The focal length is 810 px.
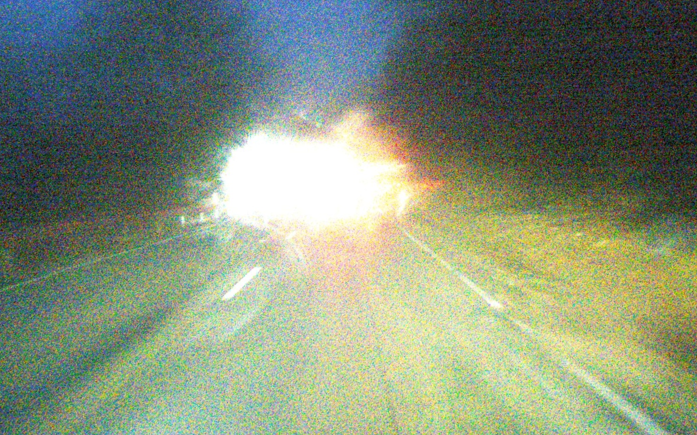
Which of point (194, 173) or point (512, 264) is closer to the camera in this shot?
point (512, 264)

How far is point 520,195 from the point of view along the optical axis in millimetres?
34272

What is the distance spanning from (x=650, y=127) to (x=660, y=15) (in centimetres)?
255

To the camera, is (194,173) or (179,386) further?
(194,173)

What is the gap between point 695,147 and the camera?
55.7 ft

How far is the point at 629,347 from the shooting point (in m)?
6.96

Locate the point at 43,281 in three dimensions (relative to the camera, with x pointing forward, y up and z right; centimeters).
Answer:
(1372, -102, -509)

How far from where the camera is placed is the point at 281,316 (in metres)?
9.67

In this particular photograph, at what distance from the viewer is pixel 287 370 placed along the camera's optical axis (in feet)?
22.6

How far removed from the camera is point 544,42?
86.1 ft

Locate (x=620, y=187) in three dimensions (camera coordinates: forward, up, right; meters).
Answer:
(20.77, 0.73, 7.02)

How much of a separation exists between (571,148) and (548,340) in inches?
670

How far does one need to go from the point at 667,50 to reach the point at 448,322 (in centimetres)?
1016

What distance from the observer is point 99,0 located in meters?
42.6

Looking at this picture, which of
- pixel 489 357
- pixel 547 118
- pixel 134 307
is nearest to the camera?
pixel 489 357

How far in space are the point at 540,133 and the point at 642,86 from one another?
11.1 metres

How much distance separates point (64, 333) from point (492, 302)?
210 inches

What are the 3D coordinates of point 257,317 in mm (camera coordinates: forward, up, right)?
(9264, -1081, -1026)

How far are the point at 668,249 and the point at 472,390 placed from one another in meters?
5.43

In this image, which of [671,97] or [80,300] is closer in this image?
[80,300]

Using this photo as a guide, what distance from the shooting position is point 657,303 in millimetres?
9121

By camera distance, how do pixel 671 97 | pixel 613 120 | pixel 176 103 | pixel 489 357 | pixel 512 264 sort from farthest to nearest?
pixel 176 103 > pixel 613 120 > pixel 671 97 > pixel 512 264 > pixel 489 357

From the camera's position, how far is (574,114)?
943 inches
